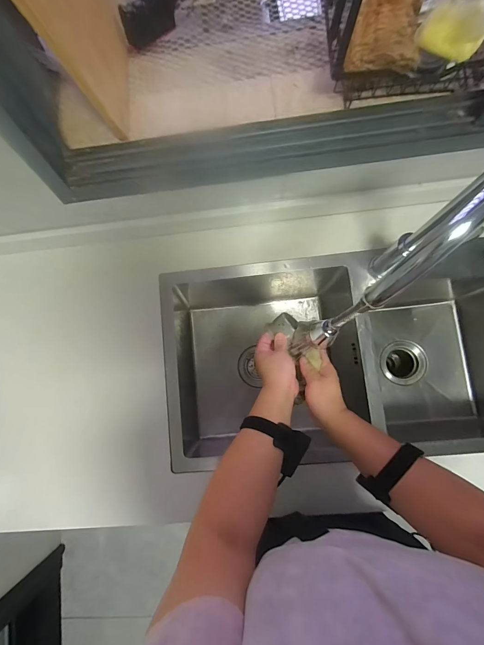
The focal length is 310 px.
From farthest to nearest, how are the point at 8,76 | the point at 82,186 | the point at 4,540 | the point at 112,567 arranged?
the point at 112,567 → the point at 4,540 → the point at 82,186 → the point at 8,76

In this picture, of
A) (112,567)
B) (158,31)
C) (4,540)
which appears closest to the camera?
(158,31)

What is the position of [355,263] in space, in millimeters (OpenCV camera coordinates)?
(230, -115, 688)

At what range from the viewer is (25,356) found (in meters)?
0.757

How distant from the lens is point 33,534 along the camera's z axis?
2.983 feet

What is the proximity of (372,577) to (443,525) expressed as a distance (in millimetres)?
160

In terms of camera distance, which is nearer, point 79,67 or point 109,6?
point 79,67

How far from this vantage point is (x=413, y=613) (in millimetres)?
213

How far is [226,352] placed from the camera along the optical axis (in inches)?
31.80

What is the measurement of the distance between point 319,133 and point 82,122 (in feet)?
1.410

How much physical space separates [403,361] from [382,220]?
40.8 cm

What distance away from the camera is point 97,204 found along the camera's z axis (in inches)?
23.36

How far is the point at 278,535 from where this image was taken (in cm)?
43.9

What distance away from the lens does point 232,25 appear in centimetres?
61.9

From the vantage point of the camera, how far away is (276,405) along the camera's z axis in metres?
0.452

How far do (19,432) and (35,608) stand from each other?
908 mm

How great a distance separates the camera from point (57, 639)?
103.4 centimetres

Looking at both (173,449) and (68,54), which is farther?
(173,449)

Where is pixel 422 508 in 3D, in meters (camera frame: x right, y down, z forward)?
(0.210, 0.225, 0.370)

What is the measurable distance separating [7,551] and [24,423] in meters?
0.443

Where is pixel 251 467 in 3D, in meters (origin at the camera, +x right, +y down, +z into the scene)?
(0.009, 0.192, 0.383)

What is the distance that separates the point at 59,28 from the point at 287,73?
37.1 cm
